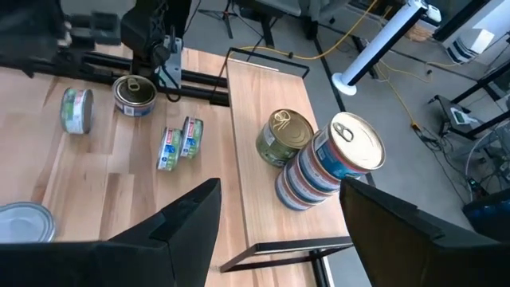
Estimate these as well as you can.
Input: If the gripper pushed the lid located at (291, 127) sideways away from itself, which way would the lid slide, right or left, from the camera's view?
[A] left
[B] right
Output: B
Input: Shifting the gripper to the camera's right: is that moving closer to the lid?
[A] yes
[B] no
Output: A
